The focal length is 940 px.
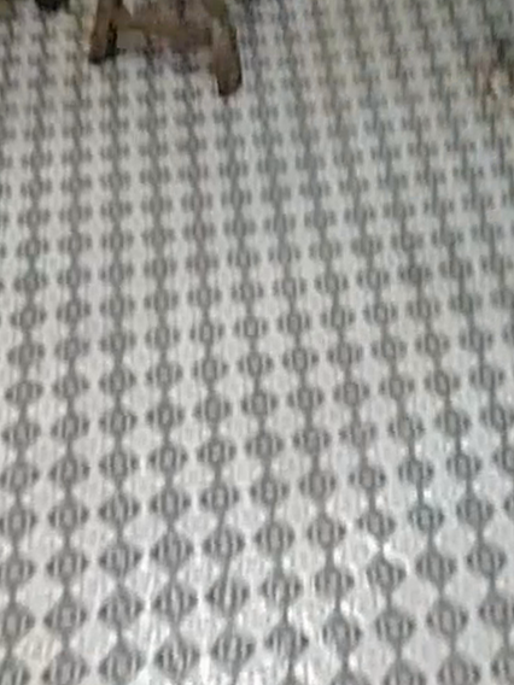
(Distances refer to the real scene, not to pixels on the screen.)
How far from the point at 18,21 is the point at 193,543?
3.871ft

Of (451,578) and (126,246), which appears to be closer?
(126,246)

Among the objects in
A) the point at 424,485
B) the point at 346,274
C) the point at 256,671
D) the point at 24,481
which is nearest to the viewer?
the point at 24,481

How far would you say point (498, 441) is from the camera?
1.042m

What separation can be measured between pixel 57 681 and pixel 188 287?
48.9cm

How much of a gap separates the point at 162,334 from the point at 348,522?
0.457 metres

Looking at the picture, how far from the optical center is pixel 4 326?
62.3 cm

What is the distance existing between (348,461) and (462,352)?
443mm

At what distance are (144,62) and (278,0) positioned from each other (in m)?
0.282

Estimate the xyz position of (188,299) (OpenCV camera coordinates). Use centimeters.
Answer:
(-4.5, -2.9, 63.4)

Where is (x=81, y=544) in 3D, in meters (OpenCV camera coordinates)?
(-0.096, 0.111, 0.535)

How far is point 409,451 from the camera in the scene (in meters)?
1.038

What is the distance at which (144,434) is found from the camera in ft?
1.879

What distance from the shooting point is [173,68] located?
140.4 centimetres

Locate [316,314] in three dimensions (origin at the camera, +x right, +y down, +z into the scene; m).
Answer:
(0.040, -0.019, 0.615)

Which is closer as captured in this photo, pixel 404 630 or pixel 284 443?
pixel 284 443

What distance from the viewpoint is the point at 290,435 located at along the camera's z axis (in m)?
0.564

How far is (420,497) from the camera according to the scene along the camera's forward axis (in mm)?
1012

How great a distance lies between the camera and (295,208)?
0.673 m

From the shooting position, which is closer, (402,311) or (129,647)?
(402,311)

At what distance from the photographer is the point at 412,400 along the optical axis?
0.585 m

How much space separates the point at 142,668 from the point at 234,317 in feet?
1.520

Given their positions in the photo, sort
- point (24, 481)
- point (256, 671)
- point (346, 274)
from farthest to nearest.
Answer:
point (256, 671) → point (346, 274) → point (24, 481)
